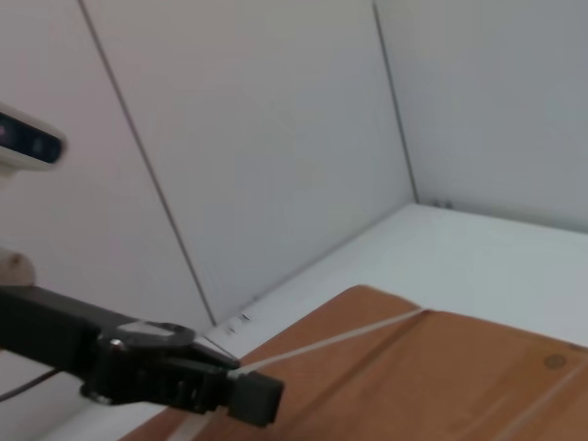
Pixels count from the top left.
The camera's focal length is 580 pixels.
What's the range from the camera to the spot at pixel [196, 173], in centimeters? about 82.3 centimeters
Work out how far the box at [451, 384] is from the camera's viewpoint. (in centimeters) about 57.7 centimeters
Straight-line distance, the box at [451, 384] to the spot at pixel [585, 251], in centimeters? about 29.8 centimeters
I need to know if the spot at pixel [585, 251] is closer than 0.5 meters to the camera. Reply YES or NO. NO
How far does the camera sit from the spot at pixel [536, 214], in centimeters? about 85.1 centimeters
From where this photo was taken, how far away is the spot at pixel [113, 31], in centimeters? about 73.2 centimeters
